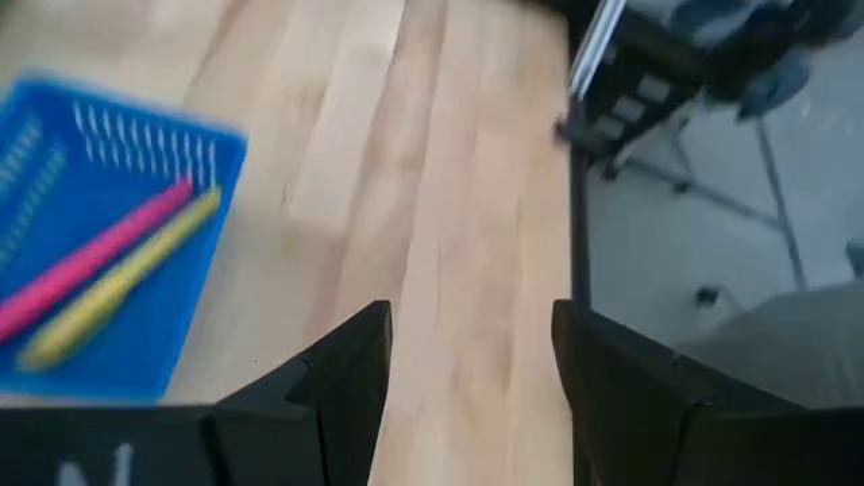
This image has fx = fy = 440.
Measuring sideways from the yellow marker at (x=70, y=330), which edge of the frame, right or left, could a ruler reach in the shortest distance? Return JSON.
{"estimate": "left"}
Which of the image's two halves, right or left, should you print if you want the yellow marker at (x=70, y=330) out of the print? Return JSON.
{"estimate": "right"}
